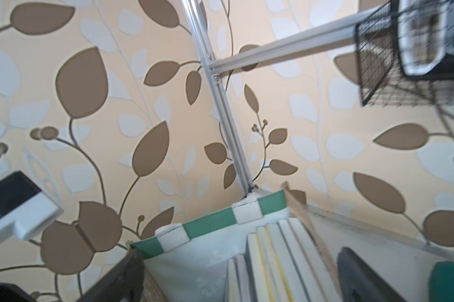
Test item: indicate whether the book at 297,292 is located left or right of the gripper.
Confirmed: right.
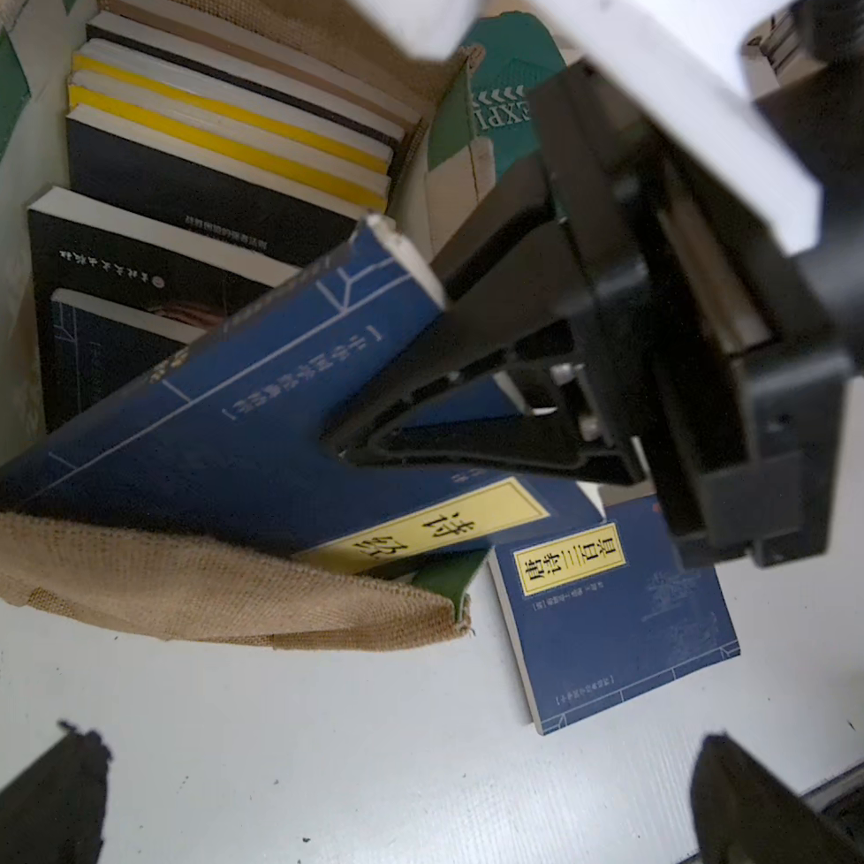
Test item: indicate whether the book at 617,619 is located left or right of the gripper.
Confirmed: right.
